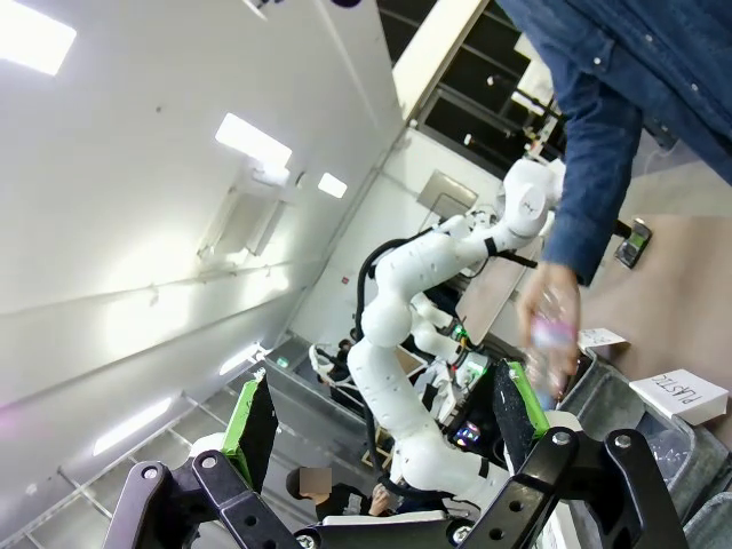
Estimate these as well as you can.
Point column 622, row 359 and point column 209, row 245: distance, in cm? The distance from point column 622, row 359 to point column 209, row 245 is 272.0 cm.
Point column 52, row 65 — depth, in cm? The z-distance from the camera to point column 52, row 65 is 90.0 cm.
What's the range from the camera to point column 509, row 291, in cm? The camera sees point column 509, row 291 at a depth of 200.6 cm.
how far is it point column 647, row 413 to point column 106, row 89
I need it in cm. Going straight from point column 647, row 413 to point column 106, row 89 covers 196.6 cm.
